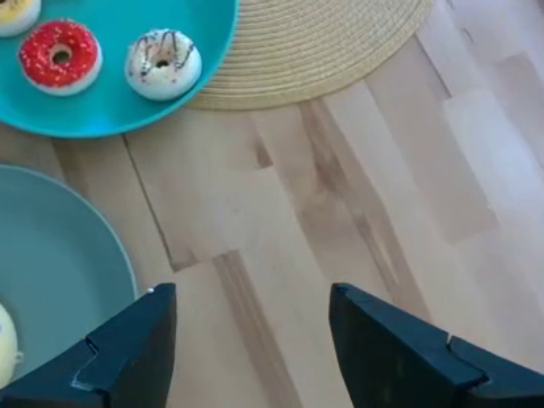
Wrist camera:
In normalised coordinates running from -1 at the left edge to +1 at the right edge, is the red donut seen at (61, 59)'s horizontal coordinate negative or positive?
Negative
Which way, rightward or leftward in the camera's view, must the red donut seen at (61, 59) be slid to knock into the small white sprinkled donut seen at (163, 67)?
Rightward
